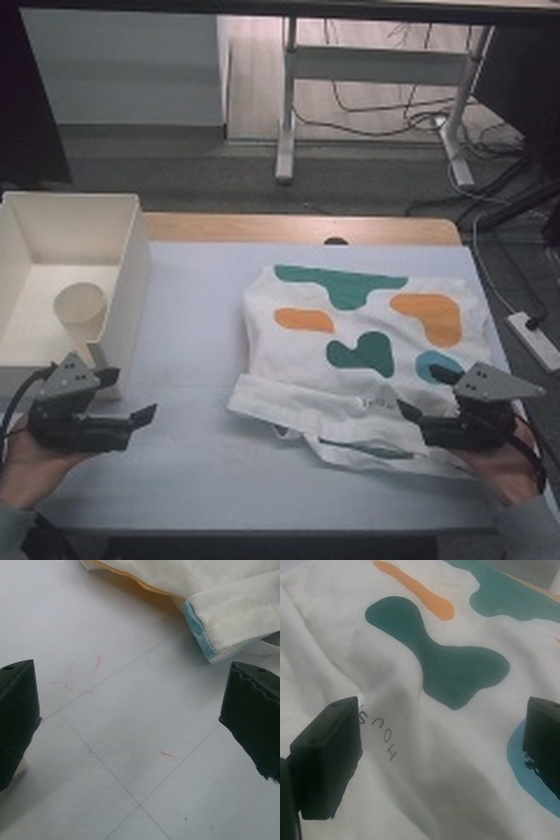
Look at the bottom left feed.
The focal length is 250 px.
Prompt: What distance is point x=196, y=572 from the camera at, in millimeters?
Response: Approx. 227 millimeters.

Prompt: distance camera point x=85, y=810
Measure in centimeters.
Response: Approx. 15.8 centimeters.

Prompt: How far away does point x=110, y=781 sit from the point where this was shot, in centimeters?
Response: Approx. 17.1 centimeters.

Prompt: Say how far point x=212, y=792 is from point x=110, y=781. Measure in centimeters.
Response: Approx. 7.1 centimeters.

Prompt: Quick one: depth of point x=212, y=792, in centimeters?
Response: Approx. 17.8 centimeters.

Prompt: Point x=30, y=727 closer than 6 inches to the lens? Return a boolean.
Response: True

